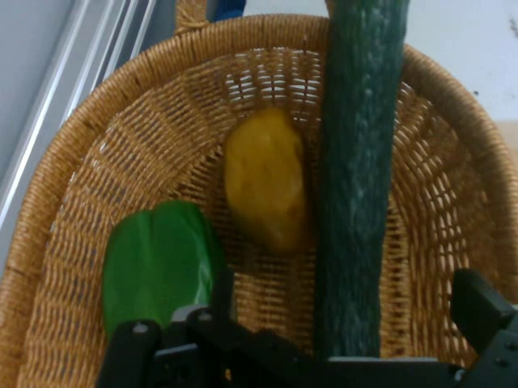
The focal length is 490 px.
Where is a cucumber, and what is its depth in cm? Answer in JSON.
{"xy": [359, 162], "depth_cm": 23.8}
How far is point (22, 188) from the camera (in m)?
0.420
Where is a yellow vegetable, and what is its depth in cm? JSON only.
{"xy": [265, 179], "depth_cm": 27.9}
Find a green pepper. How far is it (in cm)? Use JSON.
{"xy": [158, 266], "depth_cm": 25.8}
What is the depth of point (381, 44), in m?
0.239
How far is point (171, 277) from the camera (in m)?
0.254
